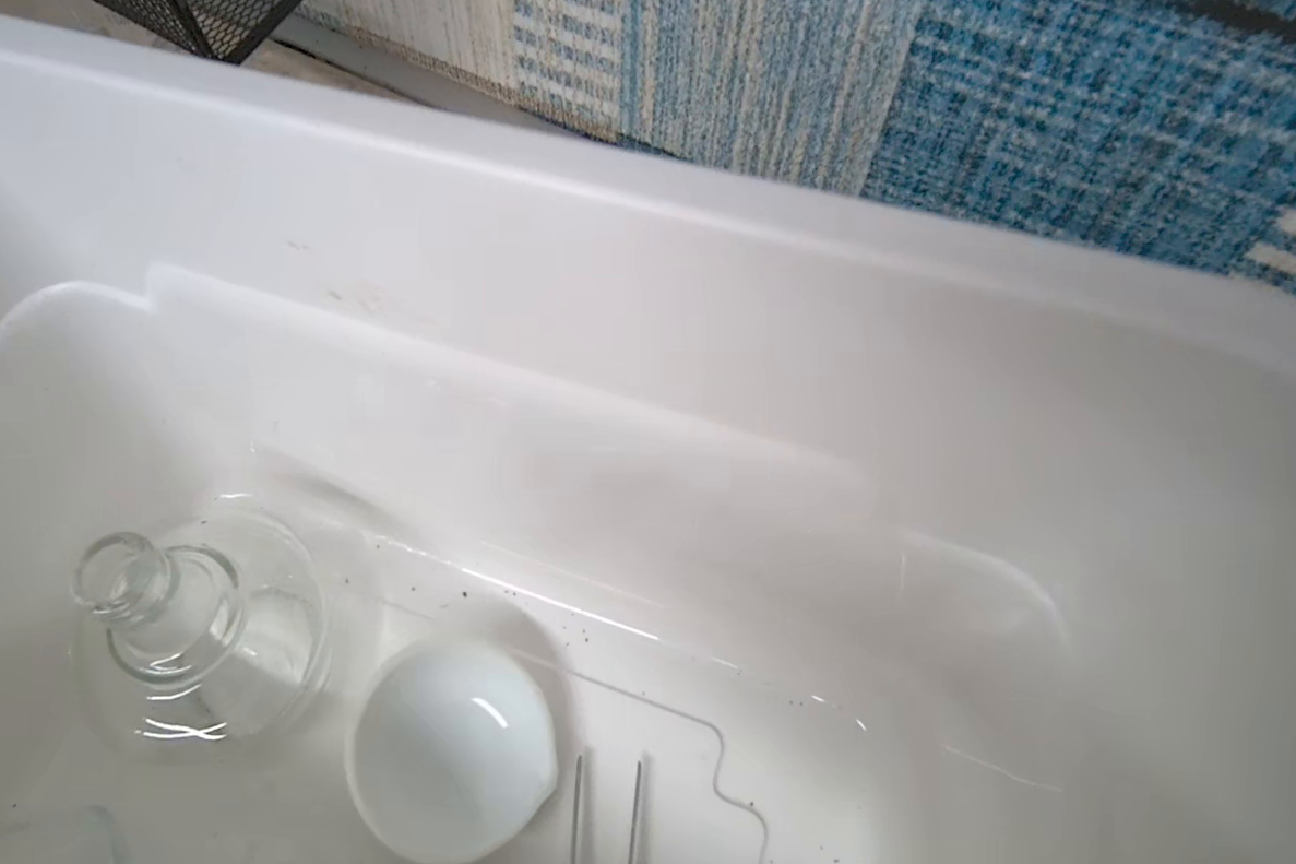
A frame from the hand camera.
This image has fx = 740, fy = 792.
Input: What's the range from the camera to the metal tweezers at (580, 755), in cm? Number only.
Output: 25.1
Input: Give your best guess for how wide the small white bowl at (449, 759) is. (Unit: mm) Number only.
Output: 71
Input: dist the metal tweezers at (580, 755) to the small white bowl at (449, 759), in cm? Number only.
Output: 4.5
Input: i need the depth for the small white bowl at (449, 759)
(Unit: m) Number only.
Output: 0.252
